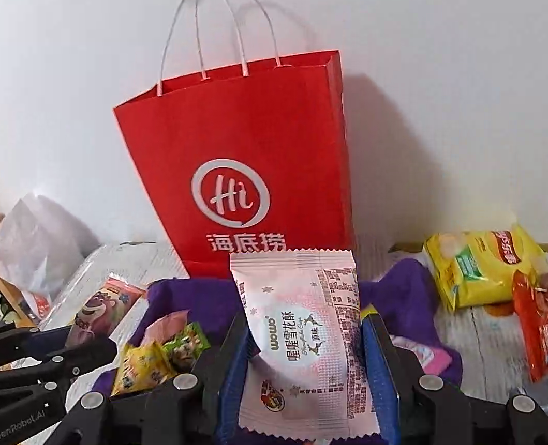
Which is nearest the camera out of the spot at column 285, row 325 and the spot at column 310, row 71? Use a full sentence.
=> In the depth comparison of the spot at column 285, row 325 and the spot at column 310, row 71, the closer one is the spot at column 285, row 325.
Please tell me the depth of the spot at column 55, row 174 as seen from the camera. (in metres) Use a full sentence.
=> In camera coordinates, the spot at column 55, row 174 has a depth of 0.555 meters.
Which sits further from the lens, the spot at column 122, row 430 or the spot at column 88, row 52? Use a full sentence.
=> Of the spot at column 88, row 52 and the spot at column 122, row 430, the one farther from the camera is the spot at column 88, row 52.
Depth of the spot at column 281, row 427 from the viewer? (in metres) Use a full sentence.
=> The distance between the camera and the spot at column 281, row 427 comes out to 0.096 meters.
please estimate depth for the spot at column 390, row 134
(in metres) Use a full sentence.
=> The distance from the camera to the spot at column 390, row 134 is 0.372 meters.
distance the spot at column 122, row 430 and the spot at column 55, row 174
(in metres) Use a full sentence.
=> The spot at column 122, row 430 and the spot at column 55, row 174 are 0.670 meters apart.
